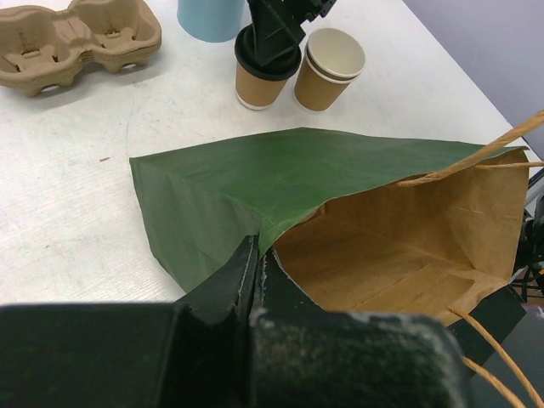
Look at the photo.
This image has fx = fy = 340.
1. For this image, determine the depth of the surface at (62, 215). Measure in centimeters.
Around 38.5 cm
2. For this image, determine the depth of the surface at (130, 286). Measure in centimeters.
Around 37.7 cm
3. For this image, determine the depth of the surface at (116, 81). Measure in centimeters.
Around 46.8 cm
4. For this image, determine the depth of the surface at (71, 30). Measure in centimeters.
Around 40.9 cm
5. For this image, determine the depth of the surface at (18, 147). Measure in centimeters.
Around 39.9 cm
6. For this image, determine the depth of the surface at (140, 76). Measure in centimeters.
Around 48.1 cm
